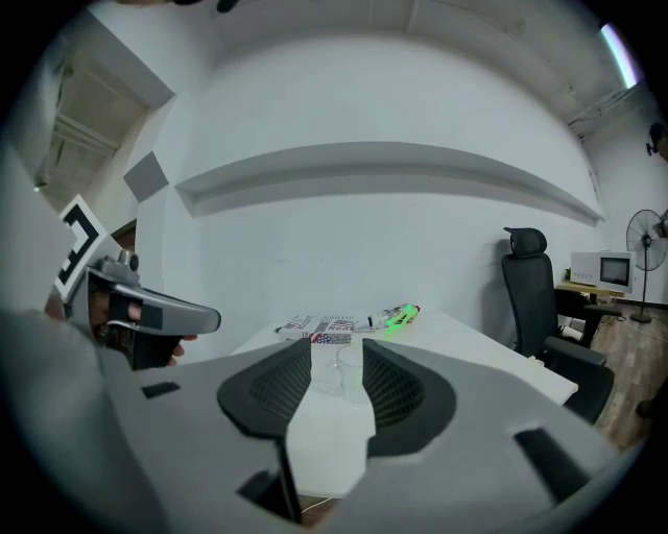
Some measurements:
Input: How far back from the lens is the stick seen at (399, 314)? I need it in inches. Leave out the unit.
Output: 22.7
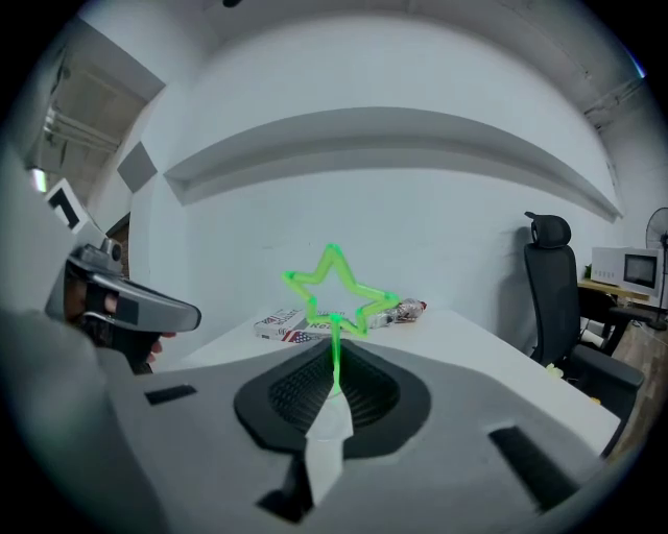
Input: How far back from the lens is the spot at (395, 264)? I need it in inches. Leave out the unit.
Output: 22.3
